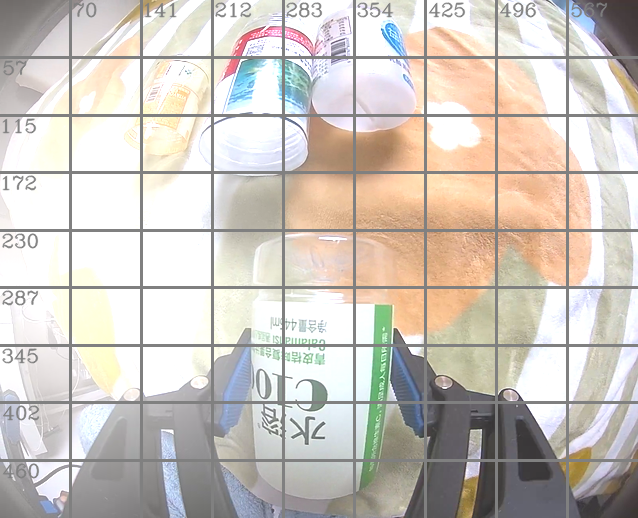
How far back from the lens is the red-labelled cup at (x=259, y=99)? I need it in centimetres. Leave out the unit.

8.9

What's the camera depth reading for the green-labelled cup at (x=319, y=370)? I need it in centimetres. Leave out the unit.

7.8

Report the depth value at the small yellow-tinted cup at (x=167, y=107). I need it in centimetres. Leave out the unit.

12.5

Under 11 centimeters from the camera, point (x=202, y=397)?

Yes

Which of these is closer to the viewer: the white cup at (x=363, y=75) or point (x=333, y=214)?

white cup at (x=363, y=75)

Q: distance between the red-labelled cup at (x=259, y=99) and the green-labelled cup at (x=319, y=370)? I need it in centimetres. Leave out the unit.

11.5

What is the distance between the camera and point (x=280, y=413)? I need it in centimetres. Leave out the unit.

7.8

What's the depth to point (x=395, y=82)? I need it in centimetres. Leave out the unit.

9.2

